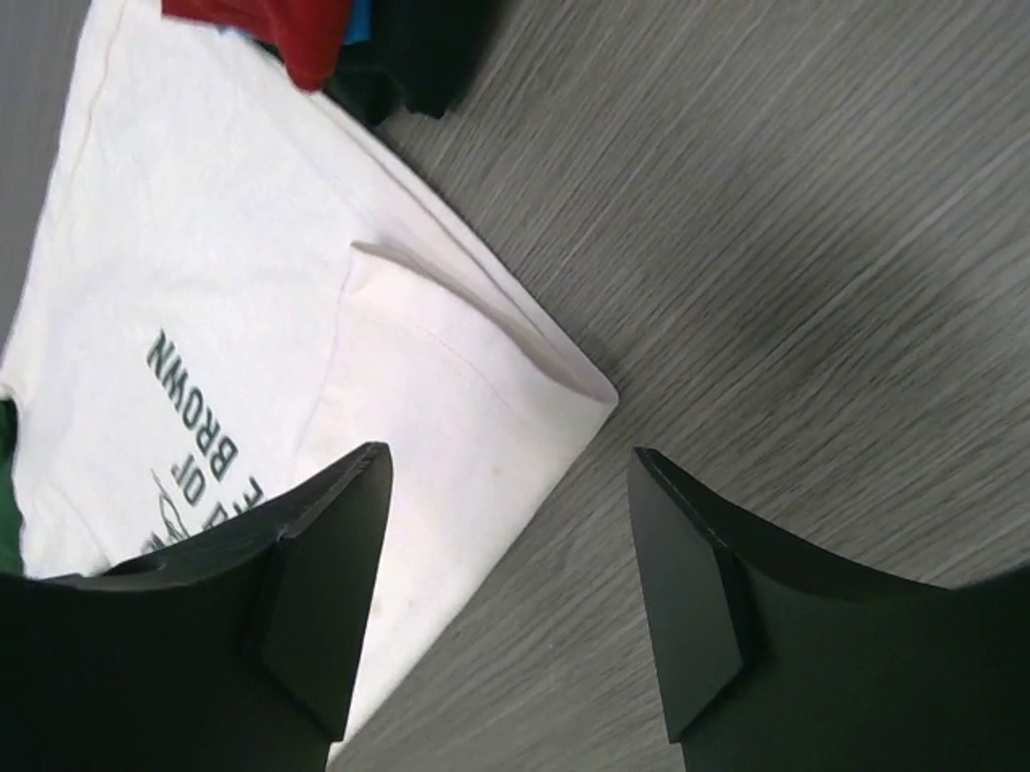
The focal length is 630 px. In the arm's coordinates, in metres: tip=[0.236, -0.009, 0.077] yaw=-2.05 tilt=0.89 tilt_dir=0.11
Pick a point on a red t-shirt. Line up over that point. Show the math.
Red t-shirt: pixel (306, 31)
Where the gripper would land: (631, 411)
Offset right in the image ≈ -0.065 m
Offset up in the image ≈ 0.108 m
Image right, in the arm's axes = (cos(yaw), sin(yaw)) = (cos(-2.05), sin(-2.05)) = (-0.461, -0.887)
Image up, in the arm's axes = (-sin(yaw), cos(yaw)) = (0.887, -0.461)
Move = offset right · image right + offset up · image up = -0.065 · (-0.461, -0.887) + 0.108 · (0.887, -0.461) = (0.126, 0.008) m
New position = tip + move = (0.236, -0.009) + (0.126, 0.008) = (0.362, -0.001) m
Distance to move = √(0.126² + 0.008²) = 0.126 m
Already lined up (within 0.02 m)? 0.126 ≥ 0.02, so no
